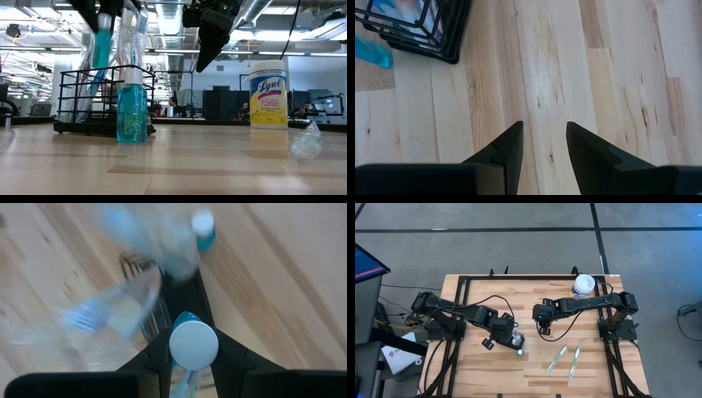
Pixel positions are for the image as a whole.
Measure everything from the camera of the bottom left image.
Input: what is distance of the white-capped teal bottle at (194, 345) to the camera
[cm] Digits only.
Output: 7.8
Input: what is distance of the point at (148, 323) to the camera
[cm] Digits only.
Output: 28.2
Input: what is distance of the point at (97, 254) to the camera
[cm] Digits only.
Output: 28.6
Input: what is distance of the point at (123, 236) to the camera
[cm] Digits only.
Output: 27.9
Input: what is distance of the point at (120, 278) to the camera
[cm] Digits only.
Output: 28.5
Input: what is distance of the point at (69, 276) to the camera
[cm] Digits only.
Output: 29.5
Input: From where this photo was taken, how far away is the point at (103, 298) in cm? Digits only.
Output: 29.1
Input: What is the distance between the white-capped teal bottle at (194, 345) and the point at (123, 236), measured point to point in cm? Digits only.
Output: 25.2
